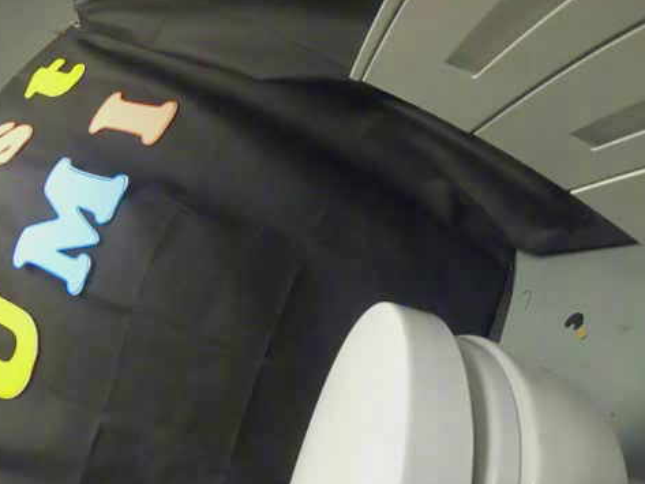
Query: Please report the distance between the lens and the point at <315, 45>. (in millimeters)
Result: It's 928 mm away.
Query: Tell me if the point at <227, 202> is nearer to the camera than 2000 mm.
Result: yes
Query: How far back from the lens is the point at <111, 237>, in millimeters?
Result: About 1110 mm from the camera.
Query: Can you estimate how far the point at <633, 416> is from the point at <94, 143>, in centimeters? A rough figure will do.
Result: Around 145 cm, point to point.
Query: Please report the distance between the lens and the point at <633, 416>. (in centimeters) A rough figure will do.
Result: Looks like 40 cm.
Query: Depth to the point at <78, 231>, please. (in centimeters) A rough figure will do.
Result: About 112 cm.
